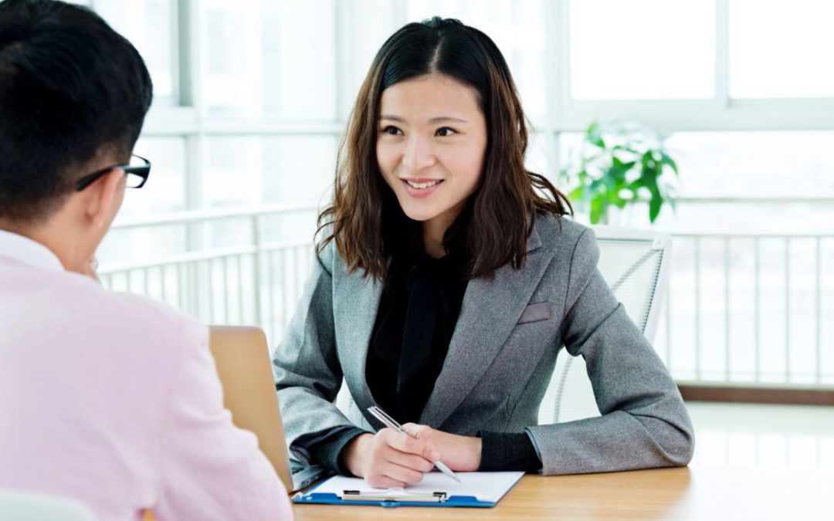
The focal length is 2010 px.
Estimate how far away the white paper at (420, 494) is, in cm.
225.2
